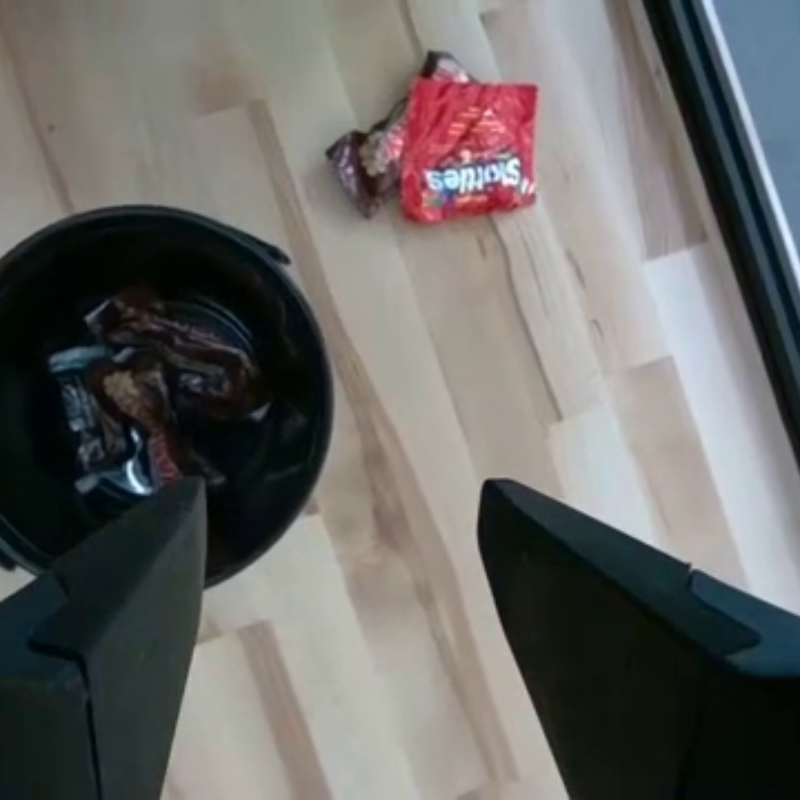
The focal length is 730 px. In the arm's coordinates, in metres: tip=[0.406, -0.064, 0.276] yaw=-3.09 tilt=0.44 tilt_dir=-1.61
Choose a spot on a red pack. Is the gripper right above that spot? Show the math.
Red pack: at (470, 158)
Spot straight below the gripper: (307, 477)
Gap right in the picture ≈ 0.093 m
Gap up in the picture ≈ 0.166 m
Picture right, in the arm's axes = (cos(yaw), sin(yaw)) = (cos(-3.09), sin(-3.09)) = (-0.999, -0.052)
Picture up, in the arm's axes = (-sin(yaw), cos(yaw)) = (0.052, -0.999)
Move = gap right × picture right + gap up × picture up = 0.093 × (-0.999, -0.052) + 0.166 × (0.052, -0.999) = (-0.084, -0.171) m
Target = tip + move = (0.406, -0.064) + (-0.084, -0.171) = (0.322, -0.235) m
Length of the move = √((-0.084)² + (-0.171)²) = 0.191 m
Lined up (within 0.02 m)? 0.191 ≥ 0.02, so no
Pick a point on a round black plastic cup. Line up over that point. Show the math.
Round black plastic cup: at (114, 247)
Spot straight below the gripper: (307, 477)
Gap right in the picture ≈ -0.079 m
Gap up in the picture ≈ 0.094 m
Picture right, in the arm's axes = (cos(yaw), sin(yaw)) = (cos(-3.09), sin(-3.09)) = (-0.999, -0.052)
Picture up, in the arm's axes = (-sin(yaw), cos(yaw)) = (0.052, -0.999)
Move = gap right × picture right + gap up × picture up = -0.079 × (-0.999, -0.052) + 0.094 × (0.052, -0.999) = (0.084, -0.090) m
Target = tip + move = (0.406, -0.064) + (0.084, -0.090) = (0.490, -0.154) m
Length of the move = √(0.084² + (-0.090)²) = 0.123 m
Lined up before the move (within 0.02 m)? 0.123 ≥ 0.02, so no
